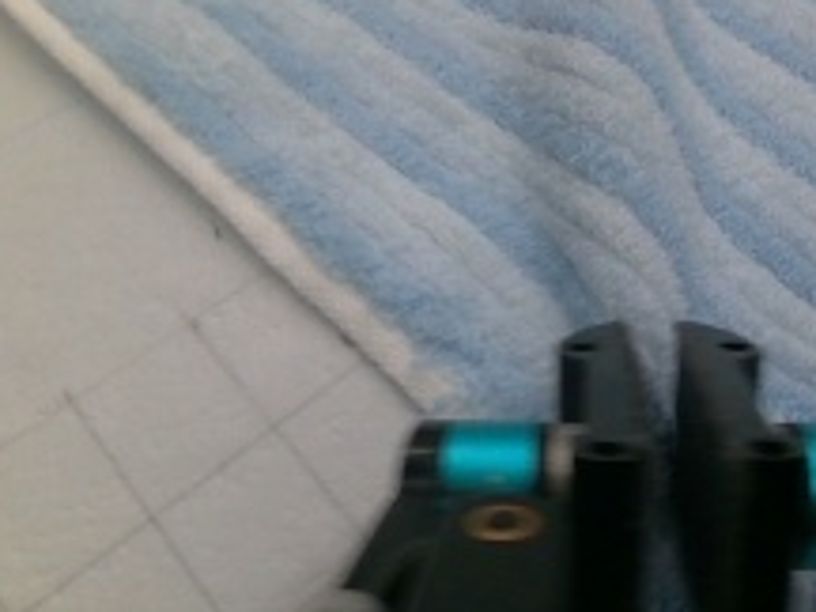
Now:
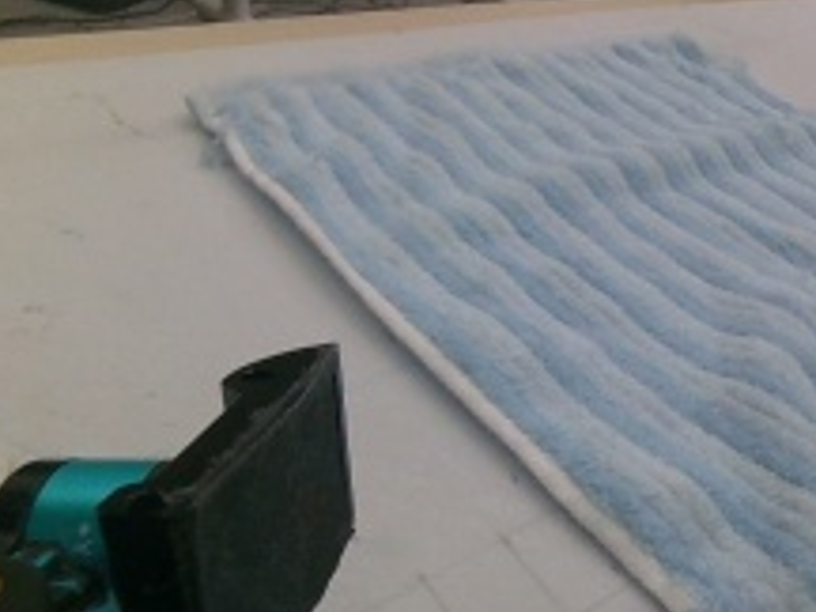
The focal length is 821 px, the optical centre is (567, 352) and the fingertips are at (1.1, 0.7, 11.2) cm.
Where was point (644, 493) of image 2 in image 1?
[388, 243]
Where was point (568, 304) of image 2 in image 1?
out of view
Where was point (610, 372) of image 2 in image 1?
[369, 55]
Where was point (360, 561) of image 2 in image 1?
out of view
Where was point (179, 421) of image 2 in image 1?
out of view
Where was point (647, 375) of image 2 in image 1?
[425, 52]
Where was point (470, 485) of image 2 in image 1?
[148, 258]
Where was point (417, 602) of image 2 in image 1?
[57, 433]
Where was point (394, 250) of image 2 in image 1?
out of view
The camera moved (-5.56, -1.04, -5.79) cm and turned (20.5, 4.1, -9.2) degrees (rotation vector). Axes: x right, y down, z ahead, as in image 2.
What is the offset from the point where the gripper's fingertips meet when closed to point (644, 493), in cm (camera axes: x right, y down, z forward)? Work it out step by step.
Match in image 1: (388, 243)
Lens distortion: small
Without the rotation = (388, 243) rotated by (-20.5, -4.1, 9.2) degrees = (319, 507)
Parallax in x = 319 − 644 = -325 px
Pixels from centre = 319 − 567 = -248 px
Depth = (focal length × move right − pixels from centre × move ahead) / parallax = (821 × (-5.56) − (-248) × (-5.79)) / (-325) = (-4564.76 − 1435.92) / (-325) = -6000.68 / (-325) = 18.5 cm
Right of the camera = (x − centre x) × depth / focal length = (644 − 567) × 18.5 / 821 = 1.7 cm
Down from the camera = (y − centre y) × depth / focal length = (493 − 352) × 18.5 / 821 = 3.2 cm
From the fingertips = (right, down, depth) − fingertips = (1.7, 3.2, 18.5) − (1.1, 0.7, 11.2) = (0.6, 2.5, 7.3) cm
Between the fingers? no
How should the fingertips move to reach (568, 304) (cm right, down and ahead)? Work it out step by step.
Match in image 1: out of view, so can't triangulate
Estimated depth ≈ 24.4 cm
Right of the camera = (x − centre x) × depth / focal length = (568 − 567) × 24.4 / 821 = 0.0 cm
Down from the camera = (y − centre y) × depth / focal length = (304 − 352) × 24.4 / 821 = -1.4 cm
From the fingertips = (right, down, depth) − fingertips = (0.0, -1.4, 24.4) − (1.1, 0.7, 11.2) = (-1.1, -2.1, 13.2) cm
Between the fingers? no
